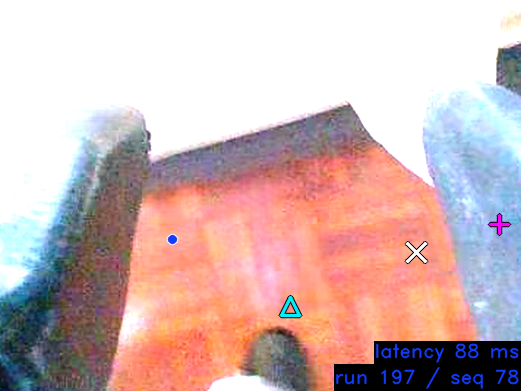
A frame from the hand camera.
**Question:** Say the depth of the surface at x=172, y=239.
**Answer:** Approximately 71.3 centimetres.

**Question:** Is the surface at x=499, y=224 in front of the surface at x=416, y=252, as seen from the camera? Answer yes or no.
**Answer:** yes

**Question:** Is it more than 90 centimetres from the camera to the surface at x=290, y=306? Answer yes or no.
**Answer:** no

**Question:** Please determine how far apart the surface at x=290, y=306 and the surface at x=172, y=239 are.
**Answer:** The distance is about 16.6 centimetres.

